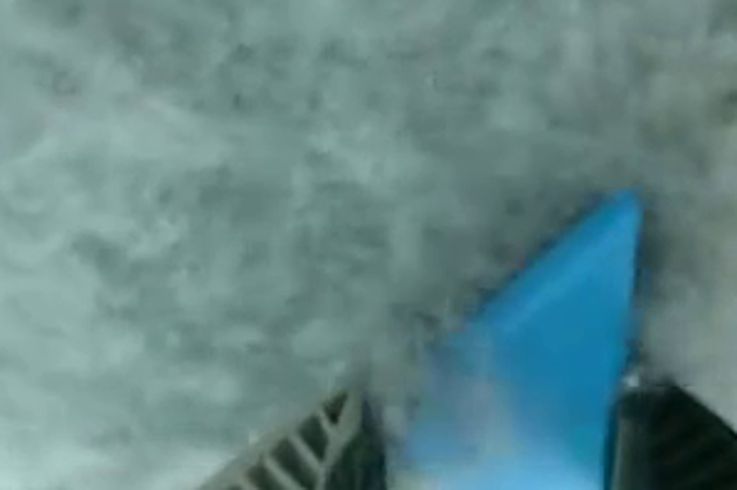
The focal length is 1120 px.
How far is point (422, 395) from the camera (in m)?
0.12
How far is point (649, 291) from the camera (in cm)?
11.3
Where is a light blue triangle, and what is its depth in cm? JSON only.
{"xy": [538, 380], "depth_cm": 10.9}
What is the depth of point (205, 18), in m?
0.10
